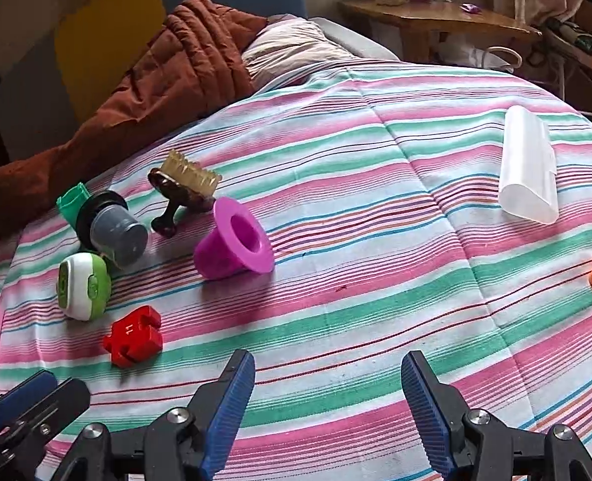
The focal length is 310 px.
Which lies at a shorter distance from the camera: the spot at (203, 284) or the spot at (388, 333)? the spot at (388, 333)
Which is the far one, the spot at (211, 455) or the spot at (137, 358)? the spot at (137, 358)
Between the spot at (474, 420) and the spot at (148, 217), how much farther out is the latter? roughly 21.3 cm
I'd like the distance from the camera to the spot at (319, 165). roughly 26.4 cm
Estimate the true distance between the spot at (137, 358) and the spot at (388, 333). roughly 16.3 cm
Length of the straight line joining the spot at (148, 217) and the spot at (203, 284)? roughly 11.3 cm
